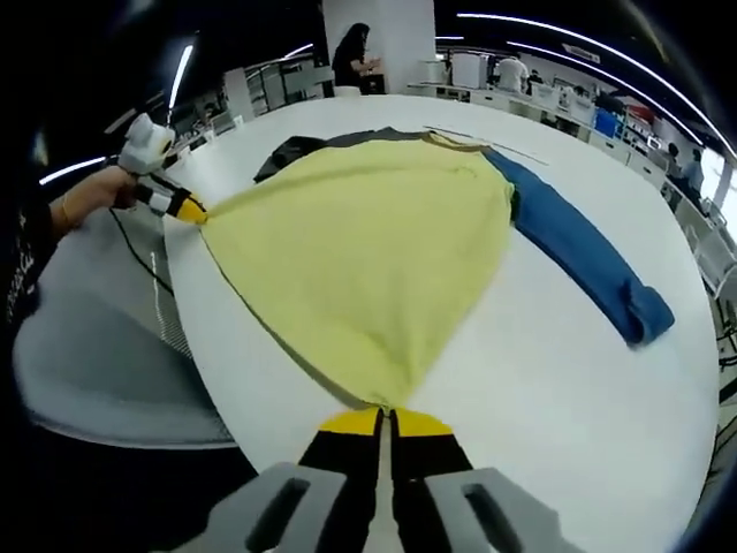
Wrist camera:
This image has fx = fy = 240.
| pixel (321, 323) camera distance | 164 millimetres |
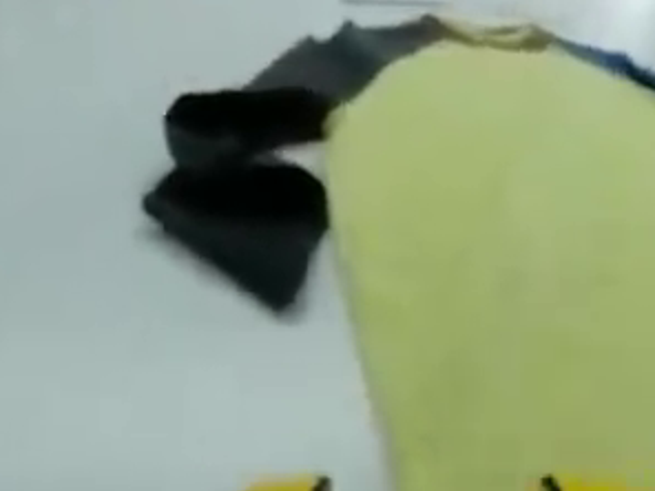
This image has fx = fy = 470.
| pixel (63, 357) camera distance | 178 millimetres |
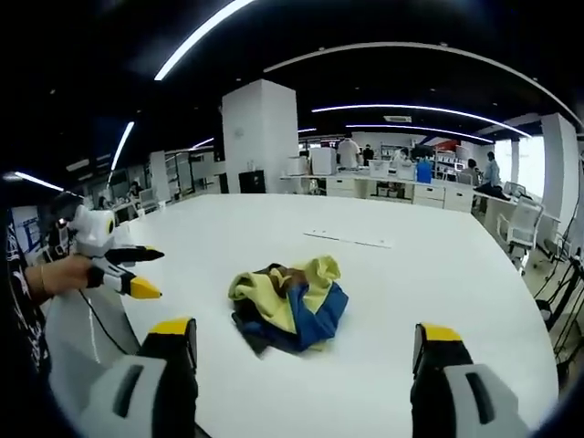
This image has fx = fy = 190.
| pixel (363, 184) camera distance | 2705 millimetres |
